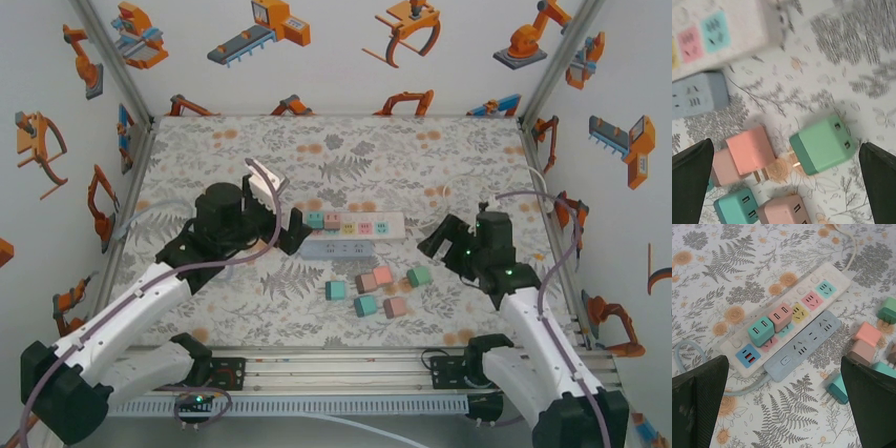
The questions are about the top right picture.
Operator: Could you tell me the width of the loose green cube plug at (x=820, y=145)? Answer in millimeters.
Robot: That'd be about 51 mm.
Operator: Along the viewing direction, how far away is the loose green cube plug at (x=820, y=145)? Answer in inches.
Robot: 8.7 in, roughly.
